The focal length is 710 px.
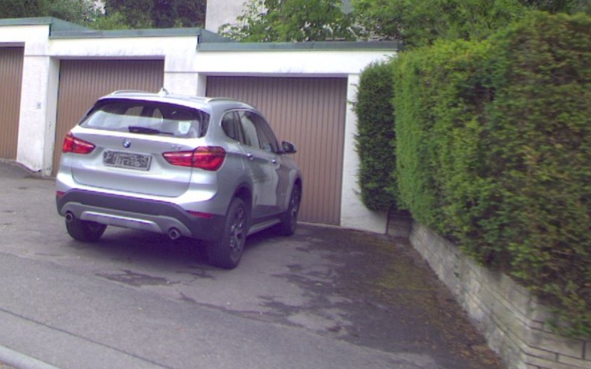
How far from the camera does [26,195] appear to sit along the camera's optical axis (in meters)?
9.96

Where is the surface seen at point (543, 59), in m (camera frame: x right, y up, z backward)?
(1.46, 0.73, -4.51)

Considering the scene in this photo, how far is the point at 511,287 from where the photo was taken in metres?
5.39

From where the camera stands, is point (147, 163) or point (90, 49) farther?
point (90, 49)

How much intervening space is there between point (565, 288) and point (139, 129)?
4103 millimetres

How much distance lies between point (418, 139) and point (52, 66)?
8.02 meters

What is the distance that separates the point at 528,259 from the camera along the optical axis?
463 centimetres

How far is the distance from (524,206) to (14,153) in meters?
10.8

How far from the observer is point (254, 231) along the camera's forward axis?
7766 millimetres

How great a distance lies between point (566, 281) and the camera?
4634 mm

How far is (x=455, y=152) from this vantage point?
5.89m

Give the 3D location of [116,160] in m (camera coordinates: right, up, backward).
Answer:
(-1.66, 0.21, -6.43)

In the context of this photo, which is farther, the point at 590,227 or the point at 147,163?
the point at 147,163

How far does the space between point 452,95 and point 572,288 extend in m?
1.87

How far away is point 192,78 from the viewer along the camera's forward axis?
37.1 ft

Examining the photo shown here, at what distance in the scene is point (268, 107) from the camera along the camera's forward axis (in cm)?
1115

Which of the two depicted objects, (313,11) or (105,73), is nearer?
(105,73)

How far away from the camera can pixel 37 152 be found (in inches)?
492

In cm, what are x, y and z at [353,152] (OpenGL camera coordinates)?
(79, 44, -1046)

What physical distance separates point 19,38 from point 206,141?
25.9ft

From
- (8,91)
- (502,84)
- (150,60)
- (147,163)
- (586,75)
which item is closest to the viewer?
(586,75)

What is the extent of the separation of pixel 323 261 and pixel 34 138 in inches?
274

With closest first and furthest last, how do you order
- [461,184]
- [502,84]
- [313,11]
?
1. [502,84]
2. [461,184]
3. [313,11]
